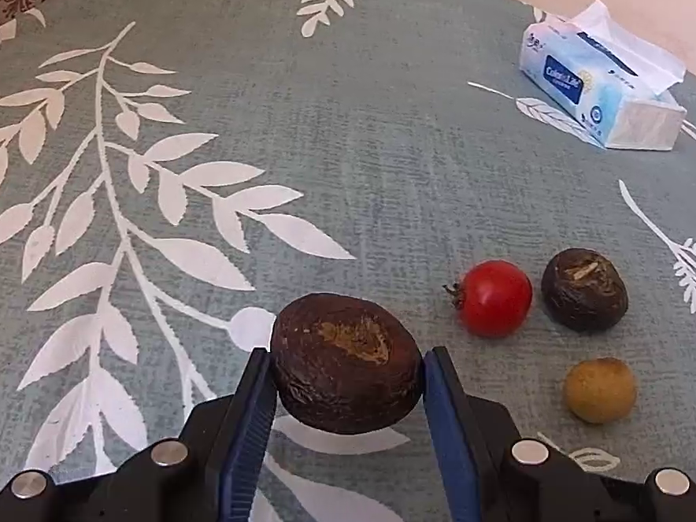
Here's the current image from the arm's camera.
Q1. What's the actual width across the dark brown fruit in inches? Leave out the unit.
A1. 1.4

